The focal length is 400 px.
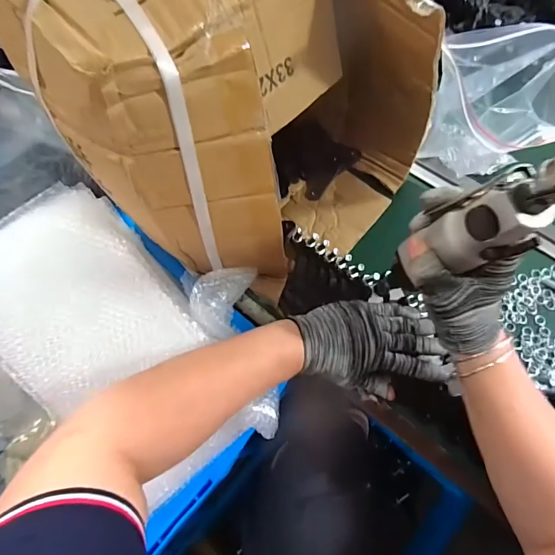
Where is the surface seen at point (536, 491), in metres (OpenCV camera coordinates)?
(0.212, 0.173, 0.304)

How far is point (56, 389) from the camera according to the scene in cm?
41.5

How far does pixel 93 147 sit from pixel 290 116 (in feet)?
0.562

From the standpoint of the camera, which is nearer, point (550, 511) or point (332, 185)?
point (550, 511)

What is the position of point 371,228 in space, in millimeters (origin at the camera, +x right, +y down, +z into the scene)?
(127, -68, 512)

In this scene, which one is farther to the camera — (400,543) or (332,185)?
(332,185)

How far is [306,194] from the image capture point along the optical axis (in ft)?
1.765

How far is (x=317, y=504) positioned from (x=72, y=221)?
38.5 centimetres

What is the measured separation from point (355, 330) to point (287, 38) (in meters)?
0.283

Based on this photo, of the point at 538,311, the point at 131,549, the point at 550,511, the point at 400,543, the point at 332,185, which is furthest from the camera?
the point at 332,185

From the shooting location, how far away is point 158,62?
0.267m

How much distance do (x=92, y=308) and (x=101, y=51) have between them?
0.246 m

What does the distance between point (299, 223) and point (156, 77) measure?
28.3cm

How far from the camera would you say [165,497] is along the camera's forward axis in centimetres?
39.6

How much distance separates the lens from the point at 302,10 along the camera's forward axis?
1.062 ft

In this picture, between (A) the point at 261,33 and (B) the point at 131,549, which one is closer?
(B) the point at 131,549

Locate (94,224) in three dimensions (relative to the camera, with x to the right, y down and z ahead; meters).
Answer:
(-0.174, -0.053, 0.407)

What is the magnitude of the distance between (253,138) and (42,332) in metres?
0.277

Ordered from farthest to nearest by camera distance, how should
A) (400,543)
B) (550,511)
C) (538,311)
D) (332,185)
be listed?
(332,185) → (538,311) → (400,543) → (550,511)

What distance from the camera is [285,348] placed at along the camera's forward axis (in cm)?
38.9

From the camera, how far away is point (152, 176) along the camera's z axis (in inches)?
12.97

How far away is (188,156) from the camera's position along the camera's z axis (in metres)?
0.322

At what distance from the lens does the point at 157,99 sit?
283mm
